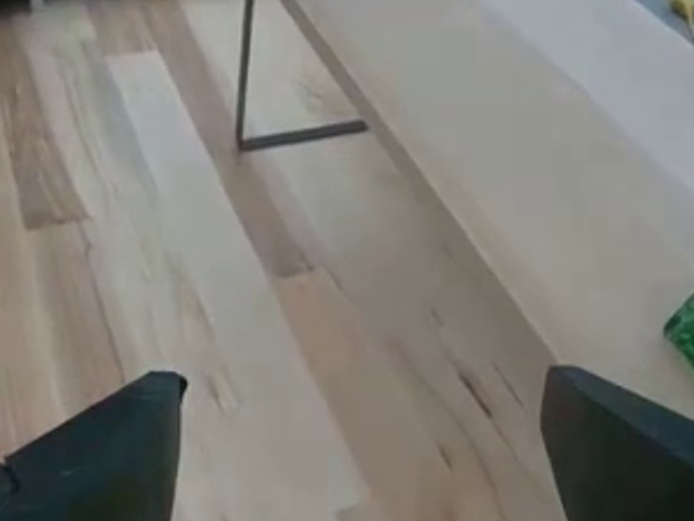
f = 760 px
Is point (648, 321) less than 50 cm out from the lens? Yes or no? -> yes
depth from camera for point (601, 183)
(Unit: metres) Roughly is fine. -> approximately 0.33 m
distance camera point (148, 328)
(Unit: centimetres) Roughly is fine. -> approximately 42 cm
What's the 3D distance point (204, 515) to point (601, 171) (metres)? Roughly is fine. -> approximately 0.24 m
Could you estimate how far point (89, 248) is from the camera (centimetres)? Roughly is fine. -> approximately 46 cm
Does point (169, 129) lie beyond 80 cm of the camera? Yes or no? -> no
